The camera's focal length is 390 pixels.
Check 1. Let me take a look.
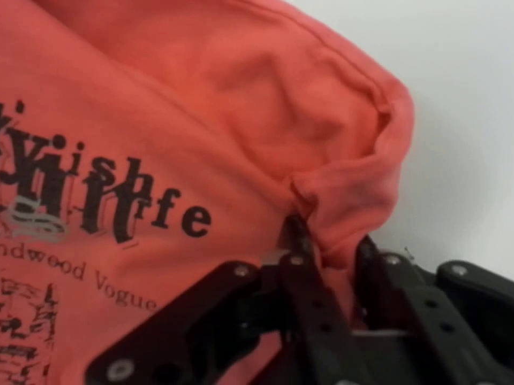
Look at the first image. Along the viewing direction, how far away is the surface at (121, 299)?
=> 185 mm
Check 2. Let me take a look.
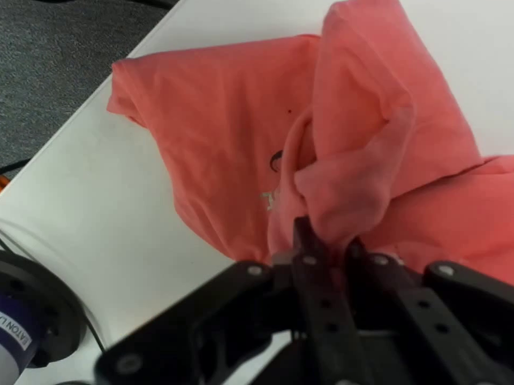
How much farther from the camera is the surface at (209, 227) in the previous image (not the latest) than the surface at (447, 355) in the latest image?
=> 98 mm
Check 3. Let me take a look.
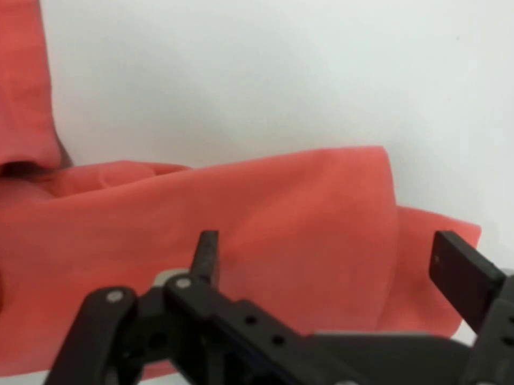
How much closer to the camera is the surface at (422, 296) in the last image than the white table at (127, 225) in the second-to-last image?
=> 168 mm
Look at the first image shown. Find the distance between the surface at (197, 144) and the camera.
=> 168 mm
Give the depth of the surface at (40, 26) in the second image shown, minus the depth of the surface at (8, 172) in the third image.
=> 843 mm
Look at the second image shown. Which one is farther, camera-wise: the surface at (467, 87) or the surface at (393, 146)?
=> the surface at (467, 87)
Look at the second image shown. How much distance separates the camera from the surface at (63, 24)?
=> 1019 mm
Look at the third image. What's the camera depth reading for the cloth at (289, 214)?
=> 170 mm
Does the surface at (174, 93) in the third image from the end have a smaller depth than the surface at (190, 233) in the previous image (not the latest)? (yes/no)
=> yes
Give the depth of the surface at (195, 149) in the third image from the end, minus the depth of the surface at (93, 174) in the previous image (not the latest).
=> -157 mm
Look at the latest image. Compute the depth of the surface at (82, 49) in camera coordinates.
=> 184 mm
